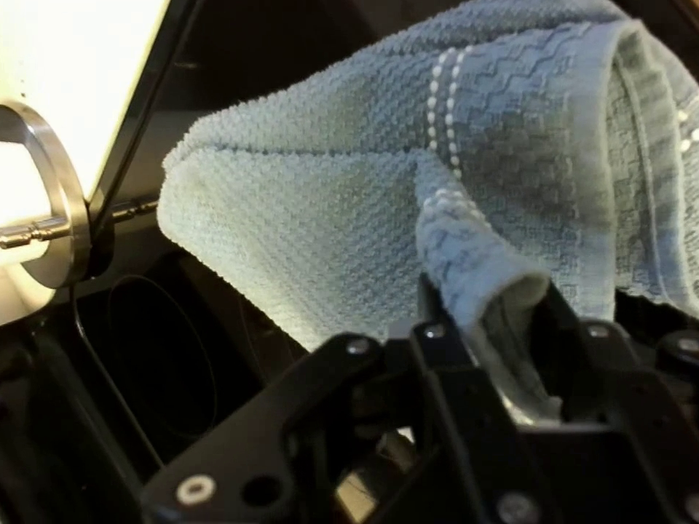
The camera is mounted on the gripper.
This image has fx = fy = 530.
pixel (x=678, y=214) depth from viewpoint = 163 mm
more distant: pixel (x=663, y=189) or pixel (x=382, y=213) = pixel (x=382, y=213)
pixel (x=685, y=113) observed depth = 159 mm
pixel (x=317, y=164) depth from viewpoint = 225 mm
camera range gap pixel (x=113, y=188) over pixel (x=253, y=418) = 330 mm
